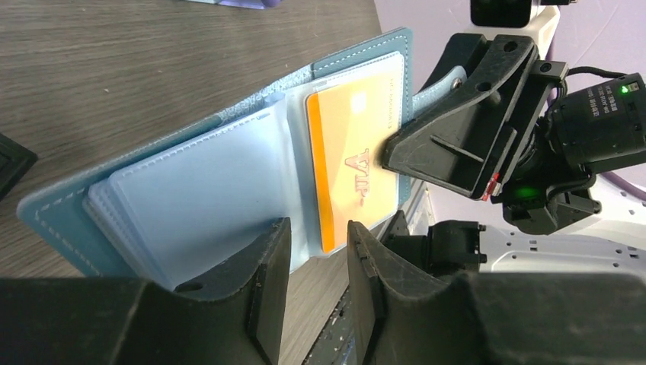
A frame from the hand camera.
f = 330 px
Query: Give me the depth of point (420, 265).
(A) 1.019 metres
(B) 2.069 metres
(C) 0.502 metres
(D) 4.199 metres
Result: C
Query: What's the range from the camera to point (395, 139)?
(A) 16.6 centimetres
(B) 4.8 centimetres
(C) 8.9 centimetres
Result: A
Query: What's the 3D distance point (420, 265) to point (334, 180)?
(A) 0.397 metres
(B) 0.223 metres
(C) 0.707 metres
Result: A
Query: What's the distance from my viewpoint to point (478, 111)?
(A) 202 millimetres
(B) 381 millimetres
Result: A
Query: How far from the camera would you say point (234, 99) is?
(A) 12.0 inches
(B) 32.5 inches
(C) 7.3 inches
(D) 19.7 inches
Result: A
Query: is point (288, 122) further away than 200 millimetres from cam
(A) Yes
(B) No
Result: B
